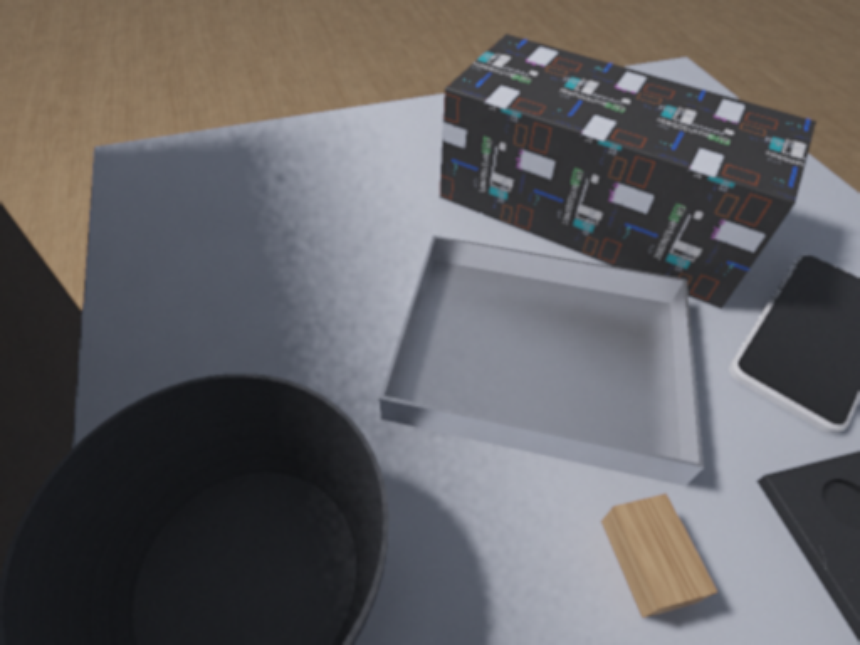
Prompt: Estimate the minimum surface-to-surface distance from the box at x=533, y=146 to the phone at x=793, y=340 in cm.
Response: 2.2

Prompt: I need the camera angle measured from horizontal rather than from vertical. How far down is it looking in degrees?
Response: 52

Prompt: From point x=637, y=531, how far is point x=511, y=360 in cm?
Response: 12.3

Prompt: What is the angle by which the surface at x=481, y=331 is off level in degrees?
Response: 0

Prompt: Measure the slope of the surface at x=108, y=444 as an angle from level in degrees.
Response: 85

